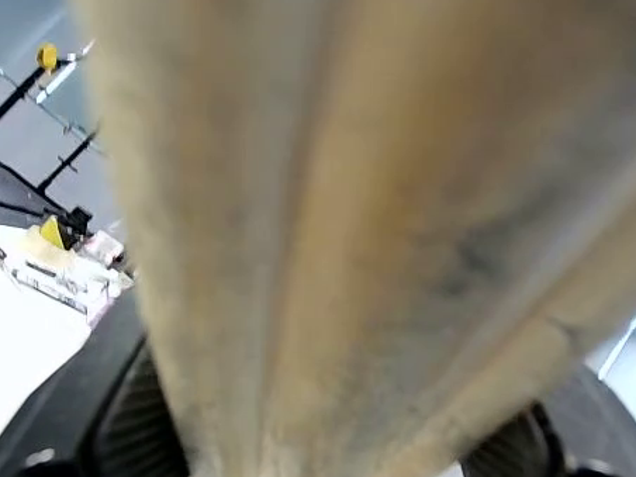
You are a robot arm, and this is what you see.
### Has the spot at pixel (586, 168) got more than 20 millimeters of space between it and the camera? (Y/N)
Y

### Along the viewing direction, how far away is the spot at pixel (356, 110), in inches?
It's about 2.6 inches away.

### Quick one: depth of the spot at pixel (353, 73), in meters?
The spot at pixel (353, 73) sits about 0.070 meters away.

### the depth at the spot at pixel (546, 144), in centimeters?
About 6.1 centimeters.

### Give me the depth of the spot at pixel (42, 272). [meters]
I'd estimate 0.963 meters.

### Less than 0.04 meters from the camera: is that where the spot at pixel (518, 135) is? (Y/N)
N

